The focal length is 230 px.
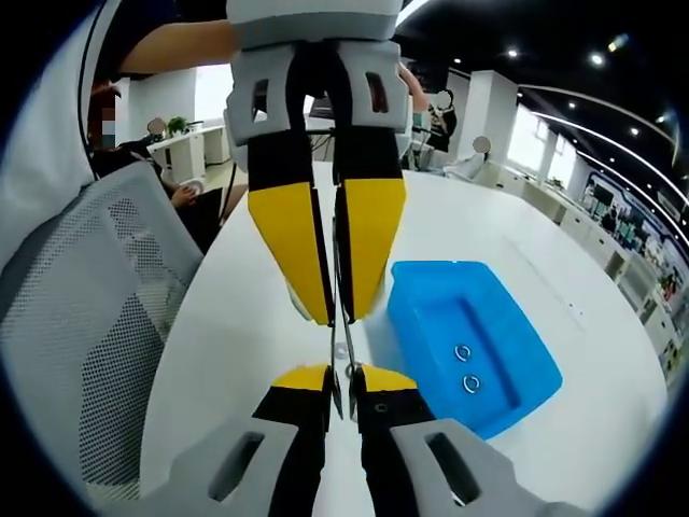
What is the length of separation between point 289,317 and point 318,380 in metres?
0.13

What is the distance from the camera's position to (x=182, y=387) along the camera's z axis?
0.13 metres

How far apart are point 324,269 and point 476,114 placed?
4.68m

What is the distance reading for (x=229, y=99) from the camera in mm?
66

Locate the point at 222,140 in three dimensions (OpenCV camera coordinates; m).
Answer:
(-2.147, -2.125, 3.092)

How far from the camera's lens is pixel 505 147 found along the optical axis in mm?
3159

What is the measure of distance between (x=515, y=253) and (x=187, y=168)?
11.944ft

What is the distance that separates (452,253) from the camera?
0.34m

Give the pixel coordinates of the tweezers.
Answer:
(348, 340)

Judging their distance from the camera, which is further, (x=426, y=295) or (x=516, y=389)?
(x=426, y=295)

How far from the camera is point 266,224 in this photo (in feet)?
0.22

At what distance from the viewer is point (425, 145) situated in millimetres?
2086

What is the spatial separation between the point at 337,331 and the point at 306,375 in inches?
4.59

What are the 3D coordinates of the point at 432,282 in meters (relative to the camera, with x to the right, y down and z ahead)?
(0.091, 0.020, 0.229)

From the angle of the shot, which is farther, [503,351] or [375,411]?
[503,351]

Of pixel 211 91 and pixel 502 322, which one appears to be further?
pixel 211 91

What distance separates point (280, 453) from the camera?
0.135ft

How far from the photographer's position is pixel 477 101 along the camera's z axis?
2.88 m
